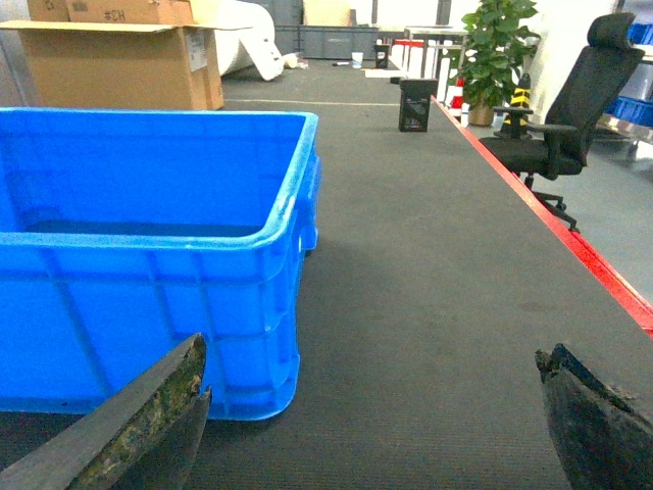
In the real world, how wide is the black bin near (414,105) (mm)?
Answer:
79 mm
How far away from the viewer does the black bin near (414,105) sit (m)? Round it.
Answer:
1.08 m
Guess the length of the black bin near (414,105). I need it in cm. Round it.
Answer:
13 cm
